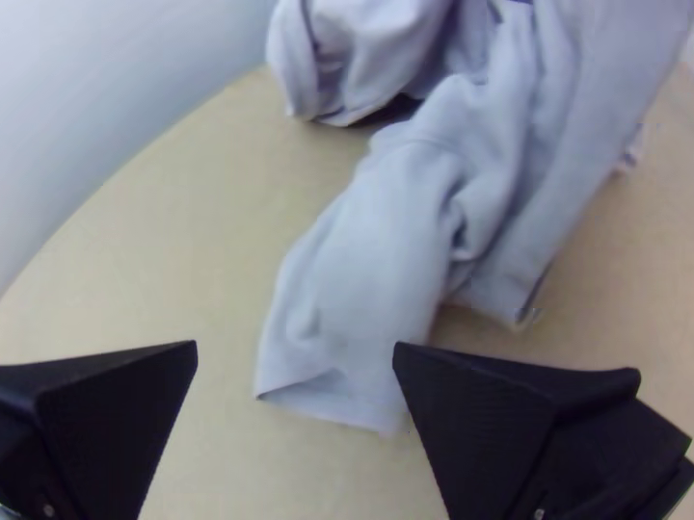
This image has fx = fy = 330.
Q1. How much distance separates the camera from pixel 125,143? Use meters.
A1. 0.416 metres

Q2. i need the depth for pixel 267,188
Use meters.
A2. 0.259 metres

Q3. What distance separates pixel 461,479 from the camera? Use meters.
A3. 0.067 metres

Q4. How distant is pixel 230,325 from pixel 125,143? Use meters.
A4. 0.407 metres

Q5. Guess how far pixel 510,393 is from the lens. Use meters.
A5. 0.057 metres

Q6. How far is pixel 267,188 to pixel 136,421? Use meters.
A6. 0.222 metres

